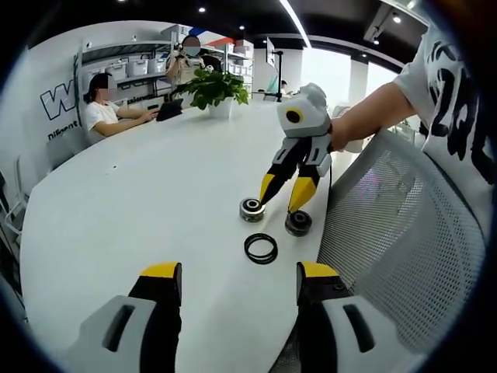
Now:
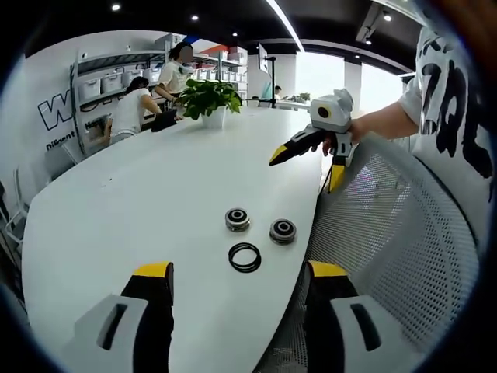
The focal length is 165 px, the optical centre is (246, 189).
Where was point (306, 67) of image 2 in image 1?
[312, 63]
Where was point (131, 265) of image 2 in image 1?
[139, 256]
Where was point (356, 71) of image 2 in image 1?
[363, 69]
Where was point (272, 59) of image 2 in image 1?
[280, 53]
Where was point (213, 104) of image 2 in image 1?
[222, 94]
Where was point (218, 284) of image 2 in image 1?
[234, 275]
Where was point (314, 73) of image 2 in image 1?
[320, 69]
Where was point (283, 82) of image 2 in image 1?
[289, 77]
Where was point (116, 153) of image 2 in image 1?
[121, 142]
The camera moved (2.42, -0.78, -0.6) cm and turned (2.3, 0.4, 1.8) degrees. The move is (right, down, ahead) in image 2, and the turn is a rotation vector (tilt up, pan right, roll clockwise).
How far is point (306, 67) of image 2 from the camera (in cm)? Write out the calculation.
Same point in image 1: (312, 63)
Lens distortion: too large to triangulate
Depth ≈ 362.8 cm
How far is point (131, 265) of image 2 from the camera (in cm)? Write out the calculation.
Same point in image 1: (139, 256)
Lens distortion: too large to triangulate
Depth ≈ 19.8 cm
